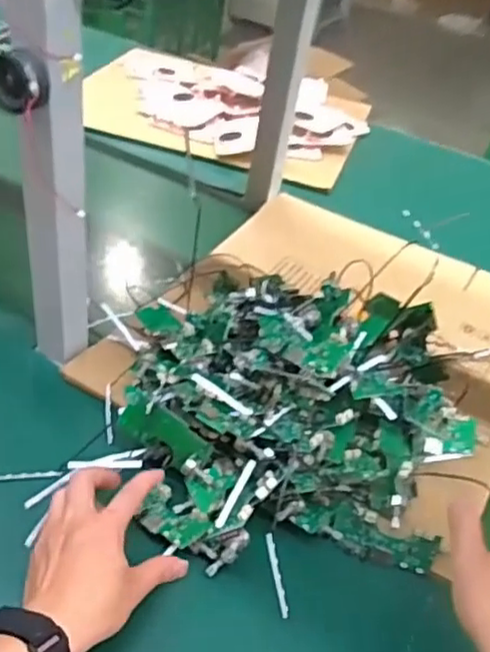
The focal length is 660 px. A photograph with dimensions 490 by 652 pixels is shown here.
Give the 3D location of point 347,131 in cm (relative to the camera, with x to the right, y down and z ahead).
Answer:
(16.6, -31.5, 119.0)

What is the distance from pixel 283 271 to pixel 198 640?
1.603 feet

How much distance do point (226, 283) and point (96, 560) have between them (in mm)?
420

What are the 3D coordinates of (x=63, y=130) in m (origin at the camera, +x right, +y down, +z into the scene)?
(-0.145, -0.151, 0.546)

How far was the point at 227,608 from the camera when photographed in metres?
0.492

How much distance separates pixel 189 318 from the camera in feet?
2.334

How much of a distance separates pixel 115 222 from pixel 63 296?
0.445 m

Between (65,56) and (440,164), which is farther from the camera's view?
(440,164)

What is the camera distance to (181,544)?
1.665 ft

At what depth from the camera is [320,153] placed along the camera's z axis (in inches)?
43.86

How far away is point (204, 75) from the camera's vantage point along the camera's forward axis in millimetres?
1275

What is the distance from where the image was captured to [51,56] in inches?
19.72

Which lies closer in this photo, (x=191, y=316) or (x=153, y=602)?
(x=153, y=602)

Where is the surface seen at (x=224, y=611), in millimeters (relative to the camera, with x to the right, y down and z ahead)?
(-15, 223, 489)

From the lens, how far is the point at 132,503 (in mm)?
480

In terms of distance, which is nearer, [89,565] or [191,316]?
[89,565]

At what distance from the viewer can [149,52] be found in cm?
139.9

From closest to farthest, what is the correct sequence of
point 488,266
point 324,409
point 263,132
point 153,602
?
point 153,602 < point 324,409 < point 263,132 < point 488,266

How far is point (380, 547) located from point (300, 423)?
124mm

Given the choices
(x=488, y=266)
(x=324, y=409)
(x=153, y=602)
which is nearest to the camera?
(x=153, y=602)

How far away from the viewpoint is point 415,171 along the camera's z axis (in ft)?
4.737

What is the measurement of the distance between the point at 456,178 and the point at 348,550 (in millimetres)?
1016
